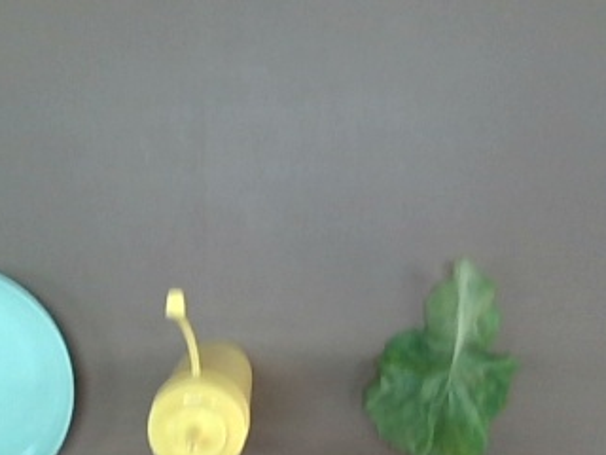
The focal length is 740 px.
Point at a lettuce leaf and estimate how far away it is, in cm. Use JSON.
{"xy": [445, 378], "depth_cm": 60.1}
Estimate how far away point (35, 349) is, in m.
0.60
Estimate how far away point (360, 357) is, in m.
0.62
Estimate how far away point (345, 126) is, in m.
0.59
